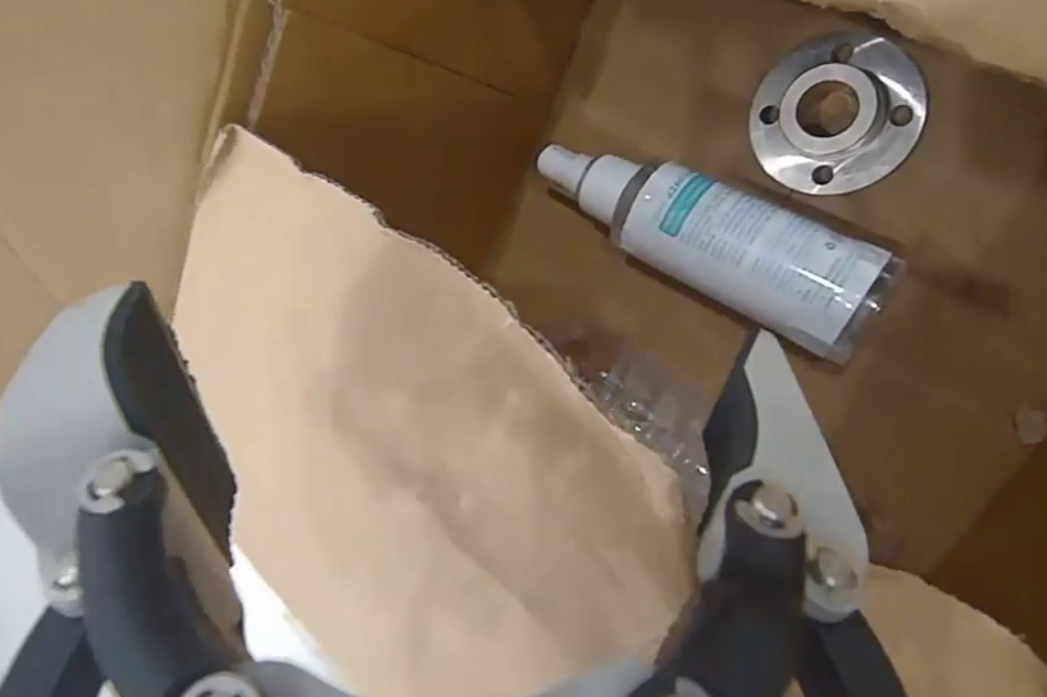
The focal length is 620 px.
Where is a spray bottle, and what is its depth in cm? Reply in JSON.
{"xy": [732, 246], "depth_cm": 20.8}
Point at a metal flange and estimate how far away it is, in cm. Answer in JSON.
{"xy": [836, 113], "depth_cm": 20.4}
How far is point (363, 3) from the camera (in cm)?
18.2
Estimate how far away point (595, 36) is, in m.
0.259
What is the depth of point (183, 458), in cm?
10.0
